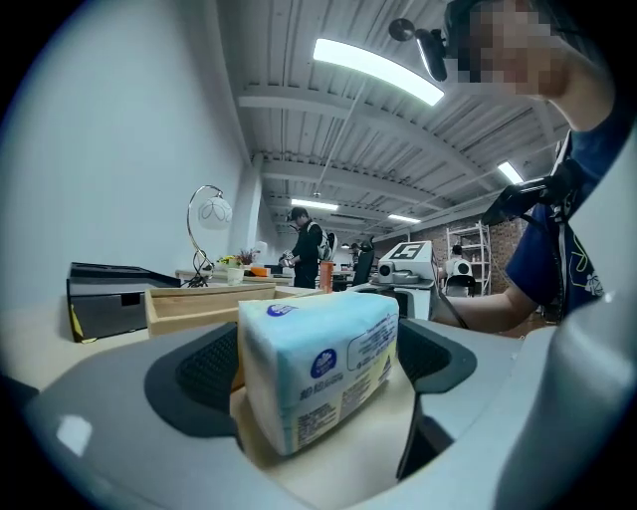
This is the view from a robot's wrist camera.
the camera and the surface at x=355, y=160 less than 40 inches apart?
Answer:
Nope.
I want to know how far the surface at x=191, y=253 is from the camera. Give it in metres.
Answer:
1.151 metres.
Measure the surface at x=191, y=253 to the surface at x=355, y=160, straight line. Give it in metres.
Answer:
2.778 metres.
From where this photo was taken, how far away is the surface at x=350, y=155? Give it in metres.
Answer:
2.297 metres.
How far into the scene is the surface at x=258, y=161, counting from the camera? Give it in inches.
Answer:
86.1 inches.
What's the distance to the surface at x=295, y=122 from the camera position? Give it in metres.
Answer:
1.663 metres.
